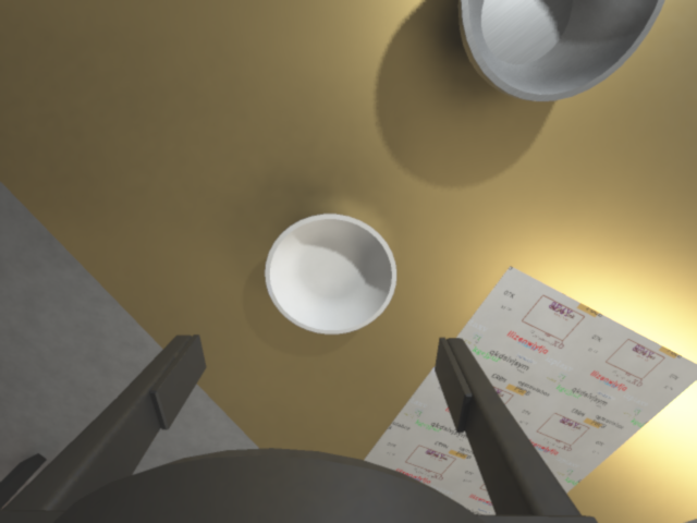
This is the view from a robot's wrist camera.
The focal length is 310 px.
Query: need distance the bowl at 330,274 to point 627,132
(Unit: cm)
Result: 20.7 cm
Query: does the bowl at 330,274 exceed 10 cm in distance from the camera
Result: Yes
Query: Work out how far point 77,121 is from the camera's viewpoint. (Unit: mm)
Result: 181 mm
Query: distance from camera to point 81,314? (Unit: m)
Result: 1.038 m
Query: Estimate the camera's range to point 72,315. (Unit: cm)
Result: 103.9 cm
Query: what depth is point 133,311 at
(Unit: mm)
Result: 229 mm
